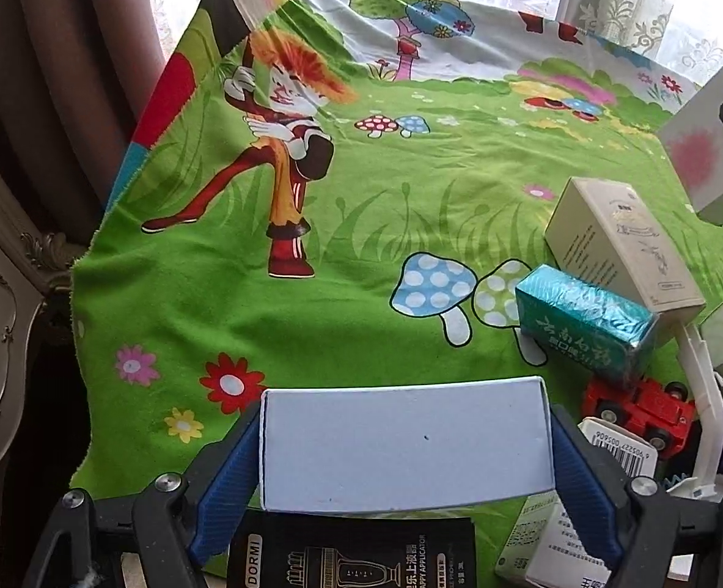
pale blue box pixel: (404, 442)
red toy truck (x, y): (641, 409)
the spot at (297, 59) distance to camera: 0.306 m
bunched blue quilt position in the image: not in frame
